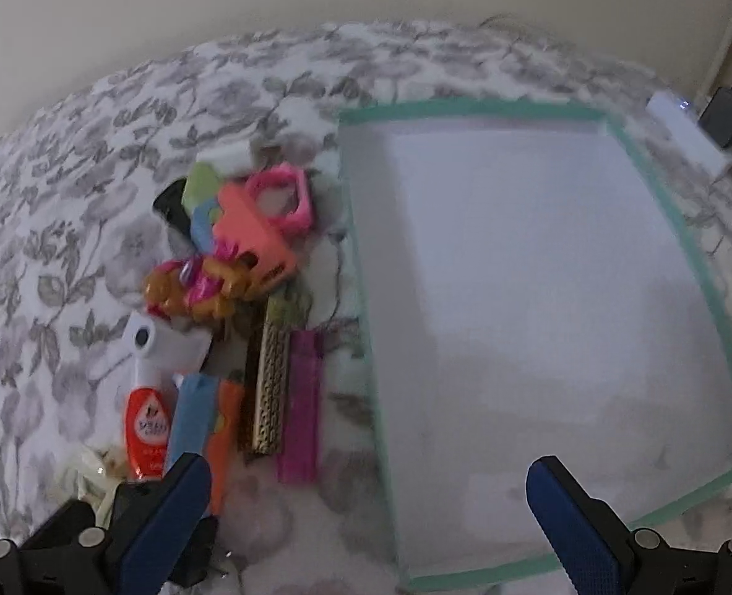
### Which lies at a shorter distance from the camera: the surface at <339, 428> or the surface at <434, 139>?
surface at <339, 428>

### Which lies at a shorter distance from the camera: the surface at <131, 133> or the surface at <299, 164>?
surface at <299, 164>

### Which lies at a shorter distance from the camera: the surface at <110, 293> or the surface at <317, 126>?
surface at <110, 293>

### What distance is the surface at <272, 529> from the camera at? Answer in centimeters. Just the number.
16.0

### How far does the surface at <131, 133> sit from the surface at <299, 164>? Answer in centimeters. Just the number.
23.5

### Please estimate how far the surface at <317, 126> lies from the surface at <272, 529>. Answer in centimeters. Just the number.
29.2

